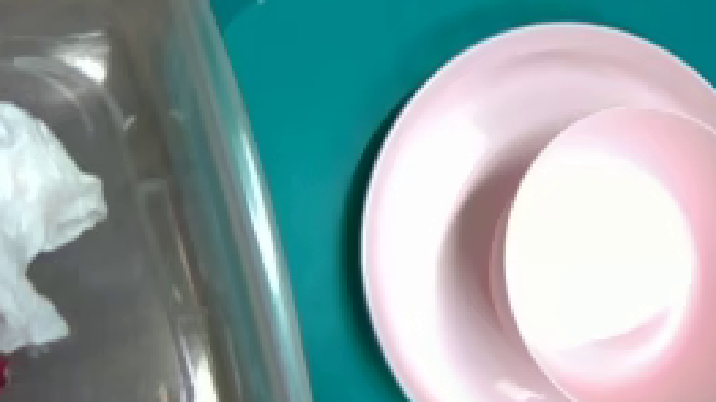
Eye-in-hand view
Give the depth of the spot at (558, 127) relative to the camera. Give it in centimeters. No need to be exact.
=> The depth is 36 cm.
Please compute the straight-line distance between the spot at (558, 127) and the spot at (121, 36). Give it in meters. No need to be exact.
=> Just about 0.16 m.
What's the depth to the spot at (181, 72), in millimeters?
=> Somewhere near 254 mm.
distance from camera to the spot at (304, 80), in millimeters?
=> I'd say 351 mm.
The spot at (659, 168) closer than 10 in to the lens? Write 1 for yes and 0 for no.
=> 0
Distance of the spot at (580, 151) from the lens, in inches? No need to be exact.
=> It's about 14 in away.
